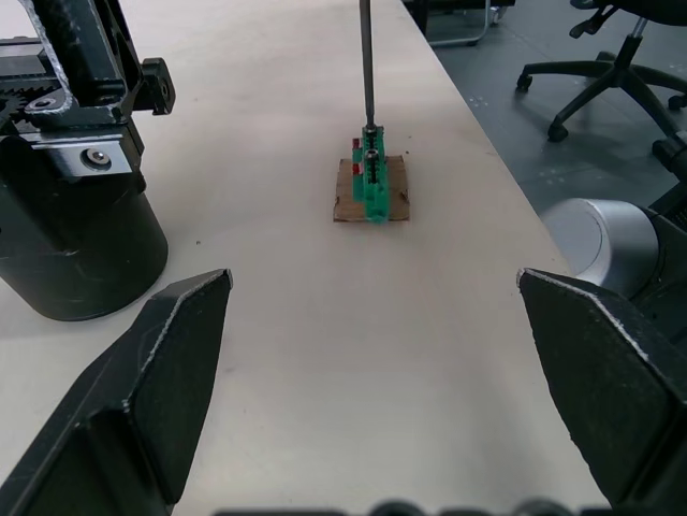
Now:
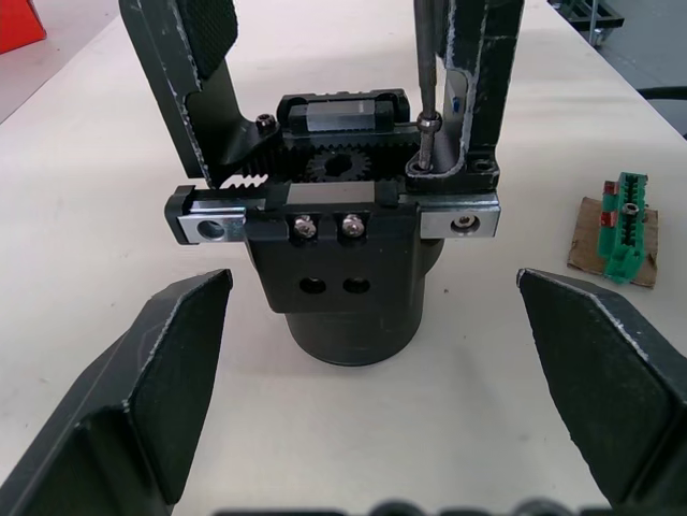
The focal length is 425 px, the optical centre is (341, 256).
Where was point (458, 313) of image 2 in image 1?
[201, 262]
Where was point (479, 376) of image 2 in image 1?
hidden
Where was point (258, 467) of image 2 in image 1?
out of view
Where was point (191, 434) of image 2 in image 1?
on the gripper
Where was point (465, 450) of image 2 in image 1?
hidden
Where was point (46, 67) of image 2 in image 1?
out of view
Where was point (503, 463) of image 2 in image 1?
hidden
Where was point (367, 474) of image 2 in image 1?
hidden
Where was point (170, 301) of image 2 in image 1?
on the gripper
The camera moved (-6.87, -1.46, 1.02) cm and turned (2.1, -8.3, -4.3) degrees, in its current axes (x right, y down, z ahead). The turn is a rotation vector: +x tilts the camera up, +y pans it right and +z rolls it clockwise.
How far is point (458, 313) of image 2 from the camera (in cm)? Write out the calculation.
In image 1: (201, 262)
Lens distortion: small
Corrected for the turn = (201, 262) rotated by (-2.1, 8.3, 4.3) degrees = (266, 269)
Parallax in x = 266 − 458 = -192 px
Pixels from centre = 266 − 341 = -75 px
Depth = (focal length × move right − pixels from centre × move ahead) ÷ parallax = (425 × (-6.87) − (-75) × 1.02) ÷ (-192) = (-2919.75 − (-76.5)) ÷ (-192) = -2843.25 ÷ (-192) = 14.8 cm
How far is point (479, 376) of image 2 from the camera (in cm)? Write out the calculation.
In image 1: hidden, so can't triangulate
Depth ≈ 13.0 cm
